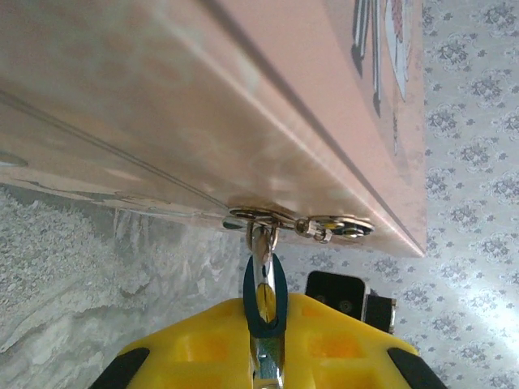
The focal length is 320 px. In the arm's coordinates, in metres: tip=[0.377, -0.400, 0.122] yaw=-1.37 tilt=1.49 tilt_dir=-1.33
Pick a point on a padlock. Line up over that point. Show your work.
Padlock: pixel (265, 296)
Where the gripper would land: left of the picture
Error right in the picture ≈ -0.009 m (measured parallel to the ground, though from here the point appears right of the landing spot)
Error up in the picture ≈ 0.015 m
Picture right, in the arm's axes = (cos(yaw), sin(yaw)) = (cos(-1.37), sin(-1.37)) = (0.199, -0.980)
Picture up, in the arm's axes = (-sin(yaw), cos(yaw)) = (0.980, 0.199)
Move = error right · picture right + error up · picture up = -0.009 · (0.199, -0.980) + 0.015 · (0.980, 0.199) = (0.013, 0.012) m
New position = tip + move = (0.377, -0.400) + (0.013, 0.012) = (0.390, -0.388) m
Distance to move = √(0.013² + 0.012²) = 0.018 m
Lined up to begin with (within 0.02 m)? 0.018 < 0.02, so yes
